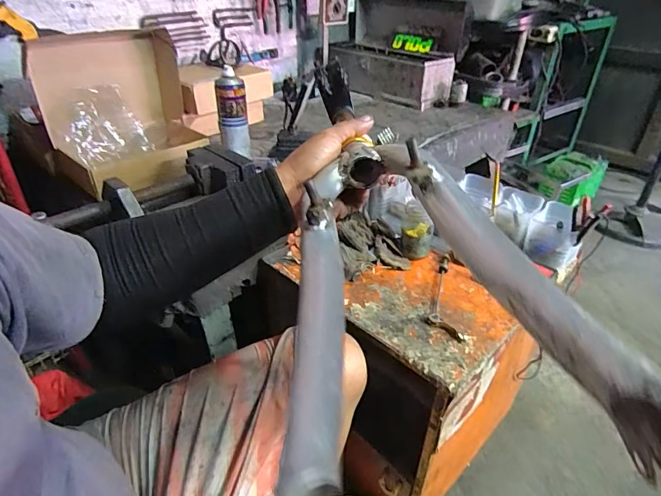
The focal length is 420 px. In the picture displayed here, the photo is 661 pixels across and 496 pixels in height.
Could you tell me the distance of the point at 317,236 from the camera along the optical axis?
331 millimetres

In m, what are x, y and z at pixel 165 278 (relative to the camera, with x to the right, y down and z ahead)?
(-0.179, 0.034, 0.453)

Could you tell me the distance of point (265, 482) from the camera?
1.656 ft

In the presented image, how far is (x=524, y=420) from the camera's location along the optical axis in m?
1.068

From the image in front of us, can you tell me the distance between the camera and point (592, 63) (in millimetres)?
2135

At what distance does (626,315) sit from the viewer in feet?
4.828

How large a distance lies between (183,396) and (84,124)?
66.1 cm

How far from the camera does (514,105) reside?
71.47 inches

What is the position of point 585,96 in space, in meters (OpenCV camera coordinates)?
(1.384, -0.822, 2.267)

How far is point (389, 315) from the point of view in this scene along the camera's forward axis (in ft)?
2.270

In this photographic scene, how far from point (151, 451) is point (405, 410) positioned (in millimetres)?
569

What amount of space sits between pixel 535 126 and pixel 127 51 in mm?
1743

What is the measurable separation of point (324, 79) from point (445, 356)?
0.429 meters

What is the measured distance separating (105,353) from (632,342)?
158.8 cm

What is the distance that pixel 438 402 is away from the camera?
2.008 ft

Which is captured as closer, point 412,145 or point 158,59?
point 412,145

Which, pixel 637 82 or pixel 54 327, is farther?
pixel 637 82

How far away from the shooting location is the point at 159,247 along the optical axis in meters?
0.450

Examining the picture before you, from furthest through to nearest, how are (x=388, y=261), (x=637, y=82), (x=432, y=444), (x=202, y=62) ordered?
1. (x=637, y=82)
2. (x=202, y=62)
3. (x=388, y=261)
4. (x=432, y=444)

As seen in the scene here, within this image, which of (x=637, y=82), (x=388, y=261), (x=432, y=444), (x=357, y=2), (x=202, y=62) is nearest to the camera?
(x=432, y=444)

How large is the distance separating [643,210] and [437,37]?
4.046ft

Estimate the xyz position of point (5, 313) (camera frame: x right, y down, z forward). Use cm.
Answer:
(-21.1, 4.3, 27.1)

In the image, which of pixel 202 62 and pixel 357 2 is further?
pixel 357 2
